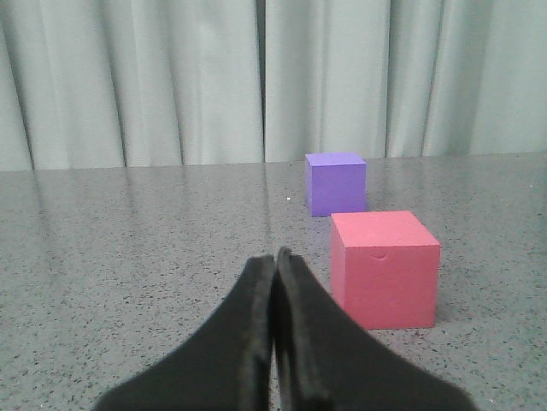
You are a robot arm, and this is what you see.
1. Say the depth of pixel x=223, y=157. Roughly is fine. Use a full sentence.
The z-distance from the camera to pixel x=223, y=157 is 0.73m.
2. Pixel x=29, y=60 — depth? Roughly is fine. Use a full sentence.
The z-distance from the camera to pixel x=29, y=60 is 0.67m.
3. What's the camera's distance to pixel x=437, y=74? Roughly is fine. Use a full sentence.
The range from the camera to pixel x=437, y=74 is 0.70m.
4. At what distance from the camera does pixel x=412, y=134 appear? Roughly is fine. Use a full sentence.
Along the camera's viewing axis, pixel x=412, y=134 is 0.73m out.
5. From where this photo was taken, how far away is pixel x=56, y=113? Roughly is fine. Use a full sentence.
Relative to the camera, pixel x=56, y=113 sits at a depth of 0.70m.
